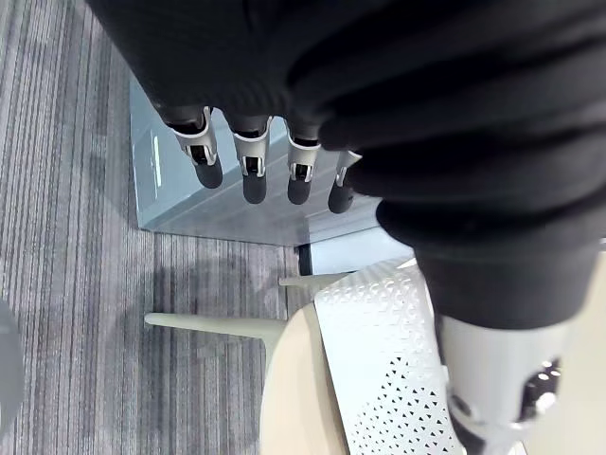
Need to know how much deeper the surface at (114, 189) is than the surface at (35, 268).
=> 9.3 cm
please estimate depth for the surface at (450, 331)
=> 7.3 cm
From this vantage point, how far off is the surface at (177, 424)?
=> 55.4 cm
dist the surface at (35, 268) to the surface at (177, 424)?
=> 37.4 cm
